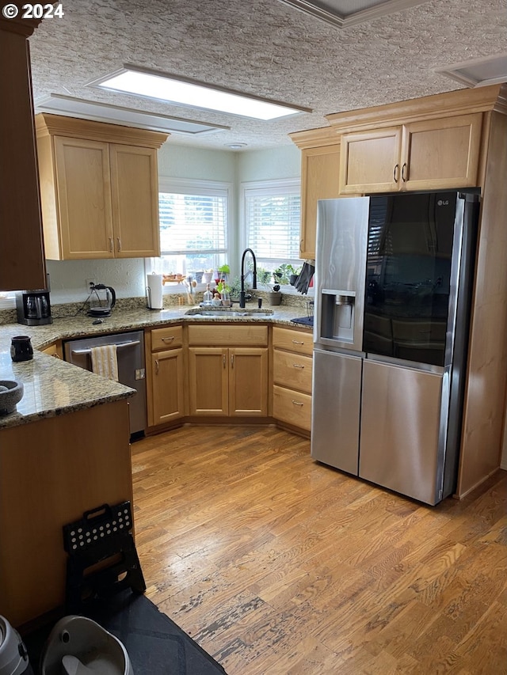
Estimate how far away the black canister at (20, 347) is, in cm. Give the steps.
Opposite edges: (21, 335), (21, 362)
True size ~ 14.1 cm
Size in the image = 362 - 335 = 27 px
Focal length ~ 510 px
Depth = focal length * true size / size in the image = 510 * 14.1 / 27 = 266.3 cm
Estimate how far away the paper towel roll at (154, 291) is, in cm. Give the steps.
Opposite edges: (154, 273), (155, 310)
True size ~ 31.2 cm
Size in the image = sqrt((155 - 154)**2 + (310 - 273)**2) = 37 px
Depth = focal length * true size / size in the image = 510 * 31.2 / 37 = 430.1 cm
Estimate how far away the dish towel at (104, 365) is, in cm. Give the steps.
Opposite edges: (113, 344), (113, 381)
True size ~ 25.5 cm
Size in the image = 381 - 344 = 37 px
Depth = focal length * true size / size in the image = 510 * 25.5 / 37 = 351.5 cm
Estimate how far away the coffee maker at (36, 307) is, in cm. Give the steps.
Opposite edges: (16, 307), (51, 307)
True size ~ 25.2 cm
Size in the image = 51 - 16 = 35 px
Depth = focal length * true size / size in the image = 510 * 25.2 / 35 = 367.2 cm
